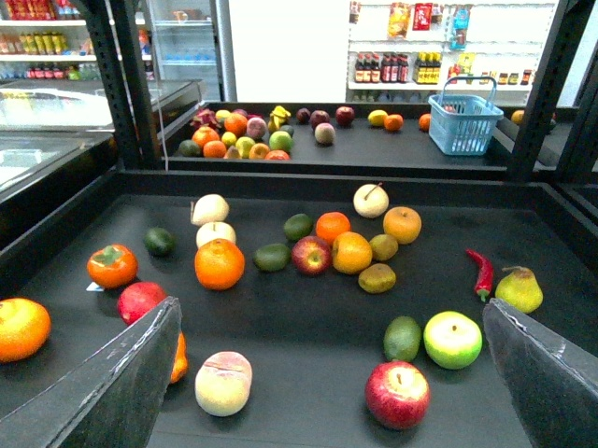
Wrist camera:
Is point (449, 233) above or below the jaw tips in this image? above
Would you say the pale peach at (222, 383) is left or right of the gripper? left
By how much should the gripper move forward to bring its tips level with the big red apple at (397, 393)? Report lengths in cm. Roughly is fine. 23 centimeters
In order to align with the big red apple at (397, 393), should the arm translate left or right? right
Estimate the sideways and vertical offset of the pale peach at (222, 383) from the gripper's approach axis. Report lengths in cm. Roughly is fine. left 11 centimeters, down 35 centimeters
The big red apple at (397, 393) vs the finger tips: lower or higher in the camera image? lower
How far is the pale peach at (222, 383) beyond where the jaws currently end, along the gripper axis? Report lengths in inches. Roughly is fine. 10 inches
